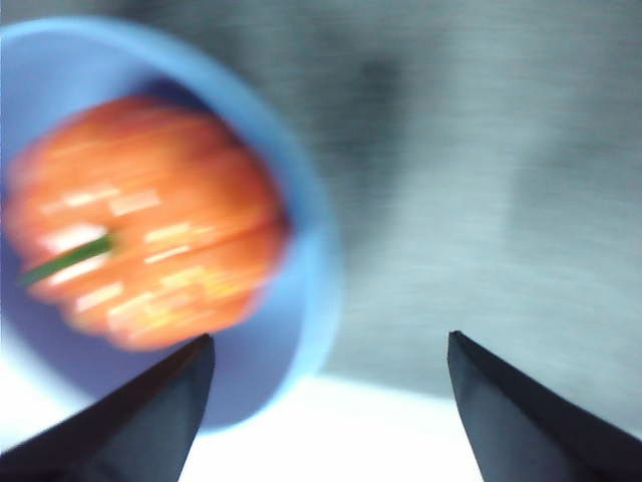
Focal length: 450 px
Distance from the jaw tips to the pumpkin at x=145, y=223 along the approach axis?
Still 2.2 cm.
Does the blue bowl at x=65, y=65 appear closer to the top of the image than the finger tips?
Yes.
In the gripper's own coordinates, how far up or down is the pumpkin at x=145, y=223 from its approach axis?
It's 2.9 cm up in the gripper's frame.
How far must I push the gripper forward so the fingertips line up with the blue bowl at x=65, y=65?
Approximately 5.0 cm.
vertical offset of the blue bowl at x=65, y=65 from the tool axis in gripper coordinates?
It's 7.2 cm up in the gripper's frame.
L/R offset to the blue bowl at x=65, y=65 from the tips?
Close to 8.4 cm to the left.
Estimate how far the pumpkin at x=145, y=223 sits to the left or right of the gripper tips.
About 5.5 cm to the left, I think.
